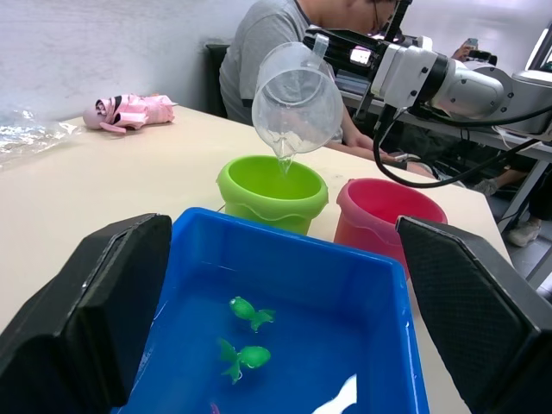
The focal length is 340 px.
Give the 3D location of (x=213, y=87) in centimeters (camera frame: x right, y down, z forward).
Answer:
(-17.8, -36.6, 102.9)

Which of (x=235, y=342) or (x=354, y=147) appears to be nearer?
(x=235, y=342)

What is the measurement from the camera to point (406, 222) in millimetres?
96

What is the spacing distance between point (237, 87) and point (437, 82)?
0.670 m

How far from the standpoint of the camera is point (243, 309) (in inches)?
11.02

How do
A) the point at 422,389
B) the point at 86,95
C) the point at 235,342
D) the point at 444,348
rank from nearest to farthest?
the point at 444,348
the point at 422,389
the point at 235,342
the point at 86,95

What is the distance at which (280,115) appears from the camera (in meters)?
0.359

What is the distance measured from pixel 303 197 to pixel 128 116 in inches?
16.64

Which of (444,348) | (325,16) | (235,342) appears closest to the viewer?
(444,348)

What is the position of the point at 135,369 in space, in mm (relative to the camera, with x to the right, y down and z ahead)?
(-29, 34, 72)

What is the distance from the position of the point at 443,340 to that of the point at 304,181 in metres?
0.297

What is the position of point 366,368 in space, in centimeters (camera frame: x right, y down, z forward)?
(7.2, 12.2, 25.6)

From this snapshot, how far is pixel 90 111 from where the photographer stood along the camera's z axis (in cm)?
61.3

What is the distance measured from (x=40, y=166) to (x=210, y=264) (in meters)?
0.349

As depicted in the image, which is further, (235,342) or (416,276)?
(235,342)

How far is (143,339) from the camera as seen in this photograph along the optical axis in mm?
76

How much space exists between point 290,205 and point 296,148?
8.7 cm

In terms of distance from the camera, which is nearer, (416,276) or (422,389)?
(416,276)

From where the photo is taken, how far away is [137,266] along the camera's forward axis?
72 mm

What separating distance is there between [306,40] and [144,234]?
0.321 m

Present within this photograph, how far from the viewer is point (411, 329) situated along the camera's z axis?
217 mm

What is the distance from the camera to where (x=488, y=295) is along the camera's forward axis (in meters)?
0.062

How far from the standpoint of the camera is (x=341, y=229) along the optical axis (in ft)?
1.157
